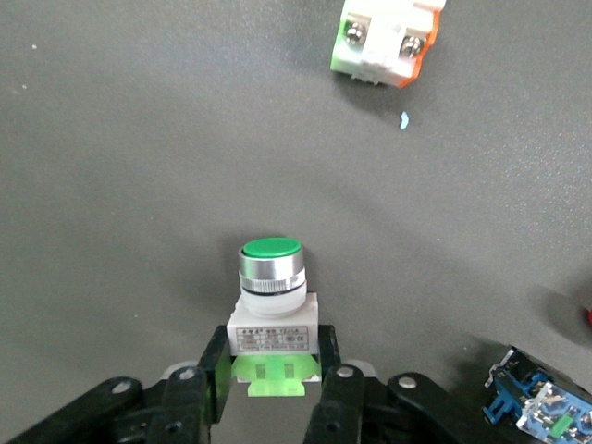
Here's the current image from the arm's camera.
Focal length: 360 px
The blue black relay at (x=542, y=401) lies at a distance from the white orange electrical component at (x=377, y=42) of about 15.3 centimetres.
